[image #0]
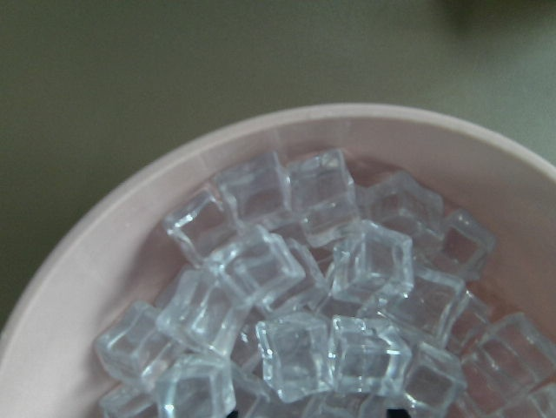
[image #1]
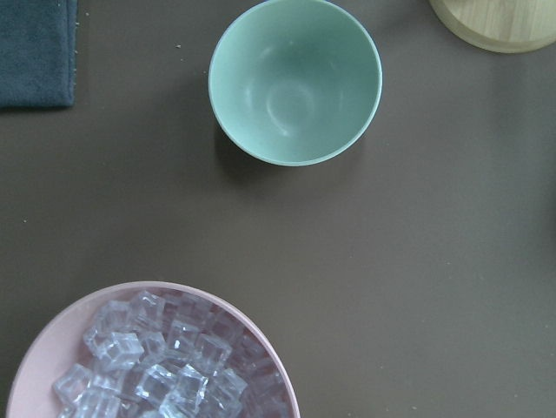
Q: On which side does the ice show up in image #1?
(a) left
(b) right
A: (a)
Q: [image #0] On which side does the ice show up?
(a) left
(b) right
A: (a)
